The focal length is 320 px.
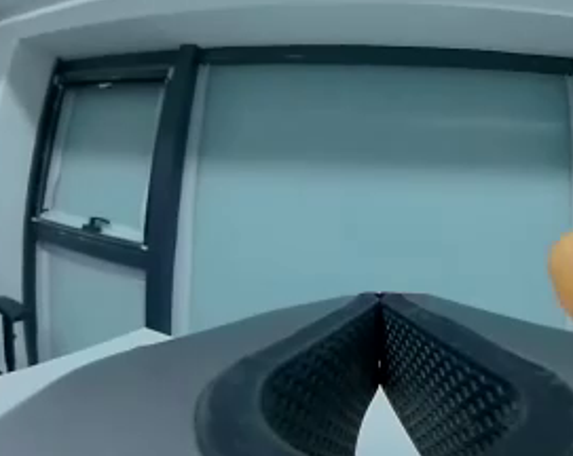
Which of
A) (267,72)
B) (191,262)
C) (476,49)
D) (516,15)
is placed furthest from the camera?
(191,262)

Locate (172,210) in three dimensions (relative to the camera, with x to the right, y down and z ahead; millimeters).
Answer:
(-478, -63, 1381)

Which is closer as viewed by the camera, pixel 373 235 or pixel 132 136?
pixel 373 235

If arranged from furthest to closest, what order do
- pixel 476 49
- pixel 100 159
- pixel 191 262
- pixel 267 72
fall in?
1. pixel 100 159
2. pixel 191 262
3. pixel 267 72
4. pixel 476 49

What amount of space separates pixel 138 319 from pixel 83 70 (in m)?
1.26

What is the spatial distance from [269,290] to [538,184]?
1.12 m

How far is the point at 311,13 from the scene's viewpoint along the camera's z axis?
2.949 feet

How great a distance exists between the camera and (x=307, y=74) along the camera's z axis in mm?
1207

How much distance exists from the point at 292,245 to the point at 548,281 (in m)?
1.00

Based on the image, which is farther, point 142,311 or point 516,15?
point 142,311

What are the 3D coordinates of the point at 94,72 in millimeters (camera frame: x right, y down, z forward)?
(-1033, -719, 1480)

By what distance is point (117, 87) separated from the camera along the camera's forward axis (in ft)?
4.96

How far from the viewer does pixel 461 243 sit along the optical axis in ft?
3.51

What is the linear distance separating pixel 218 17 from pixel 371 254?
40.73 inches

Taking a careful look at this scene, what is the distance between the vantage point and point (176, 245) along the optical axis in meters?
1.43

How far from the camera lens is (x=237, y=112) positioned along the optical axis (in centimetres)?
131.3

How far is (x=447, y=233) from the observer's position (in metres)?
1.08

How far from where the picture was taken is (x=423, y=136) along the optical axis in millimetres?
1079

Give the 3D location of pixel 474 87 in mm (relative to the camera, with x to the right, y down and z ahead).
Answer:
(715, -523, 995)

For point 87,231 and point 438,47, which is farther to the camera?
point 87,231

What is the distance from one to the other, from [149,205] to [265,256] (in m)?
0.53

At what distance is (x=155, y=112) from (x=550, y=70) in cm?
175.4

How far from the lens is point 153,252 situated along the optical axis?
136.5 cm
